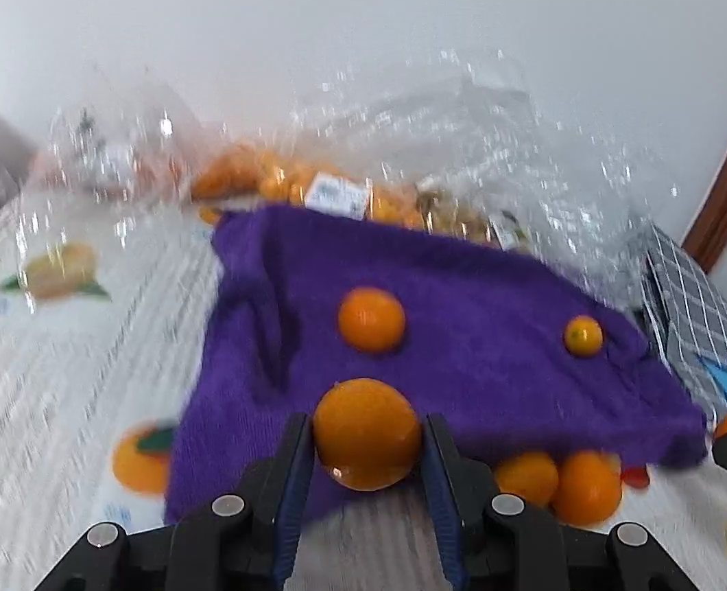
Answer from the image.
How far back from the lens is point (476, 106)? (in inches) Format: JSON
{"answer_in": 17.2}
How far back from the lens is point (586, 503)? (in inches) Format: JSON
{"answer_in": 6.7}
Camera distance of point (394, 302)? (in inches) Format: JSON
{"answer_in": 10.2}
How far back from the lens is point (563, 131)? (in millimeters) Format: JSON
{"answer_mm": 379}
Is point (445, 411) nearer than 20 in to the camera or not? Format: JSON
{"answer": true}
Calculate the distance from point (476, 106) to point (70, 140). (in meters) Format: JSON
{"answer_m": 0.411}
